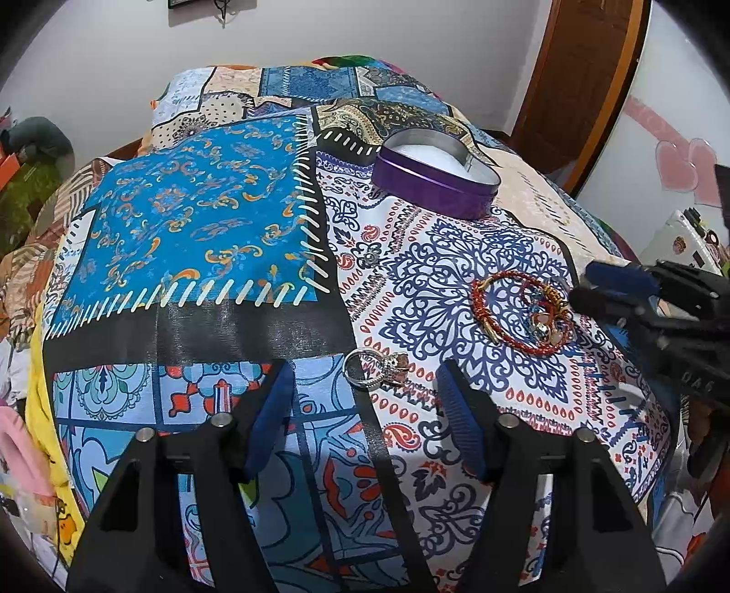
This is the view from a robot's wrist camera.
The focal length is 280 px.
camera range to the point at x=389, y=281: 18 centimetres
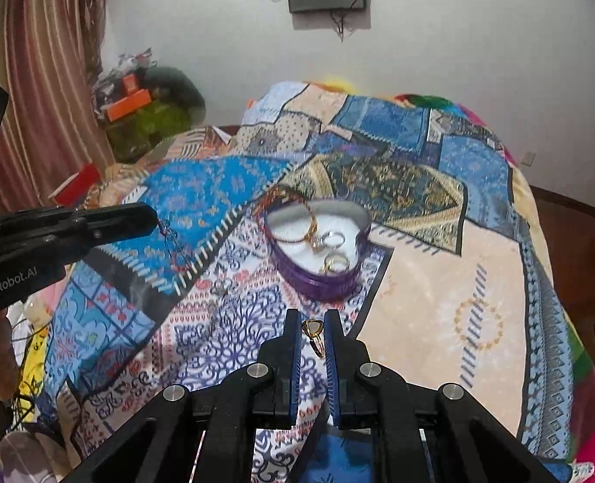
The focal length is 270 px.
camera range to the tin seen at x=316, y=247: 23 centimetres
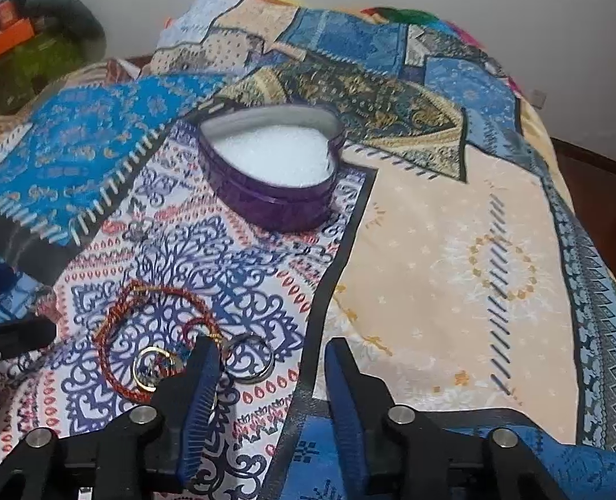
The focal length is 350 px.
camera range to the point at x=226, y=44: 58 centimetres
